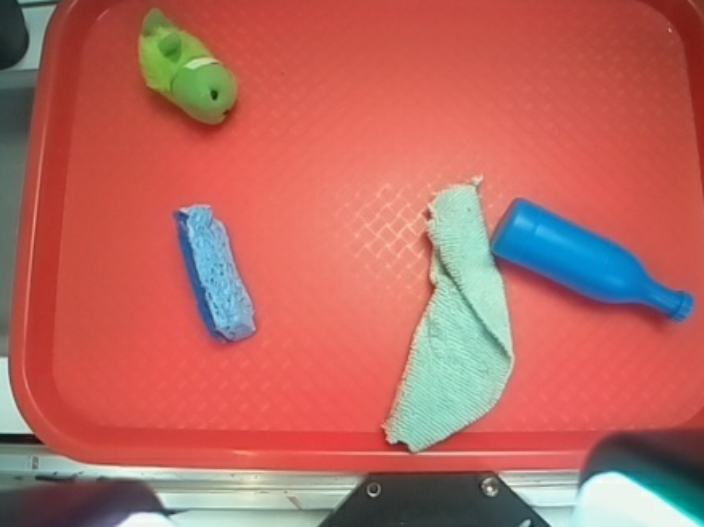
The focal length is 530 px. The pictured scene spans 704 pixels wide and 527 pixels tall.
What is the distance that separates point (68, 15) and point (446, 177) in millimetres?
256

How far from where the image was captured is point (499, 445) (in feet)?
0.893

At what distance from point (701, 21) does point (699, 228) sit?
0.438 feet

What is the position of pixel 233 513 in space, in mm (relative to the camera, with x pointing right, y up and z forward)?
(-66, -137, 285)

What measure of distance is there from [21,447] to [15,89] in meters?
0.228

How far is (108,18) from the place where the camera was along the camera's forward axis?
34.5 centimetres

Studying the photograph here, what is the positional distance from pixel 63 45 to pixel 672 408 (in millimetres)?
425

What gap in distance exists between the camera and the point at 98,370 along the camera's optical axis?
30.0cm

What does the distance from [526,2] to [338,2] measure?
4.65 inches

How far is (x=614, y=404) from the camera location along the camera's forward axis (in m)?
0.285

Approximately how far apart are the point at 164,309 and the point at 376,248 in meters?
0.126

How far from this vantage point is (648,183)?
1.011ft

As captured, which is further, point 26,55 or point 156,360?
point 26,55

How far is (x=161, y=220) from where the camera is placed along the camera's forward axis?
31.4 cm

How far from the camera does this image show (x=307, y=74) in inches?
12.86

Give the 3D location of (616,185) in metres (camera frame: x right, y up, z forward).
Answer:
(0.157, 0.047, 0.308)

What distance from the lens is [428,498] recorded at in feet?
0.861

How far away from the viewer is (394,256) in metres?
0.304

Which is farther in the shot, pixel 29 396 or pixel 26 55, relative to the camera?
pixel 26 55

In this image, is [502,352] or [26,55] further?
[26,55]

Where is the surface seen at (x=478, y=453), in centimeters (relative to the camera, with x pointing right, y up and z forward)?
(6.6, -10.0, 26.9)
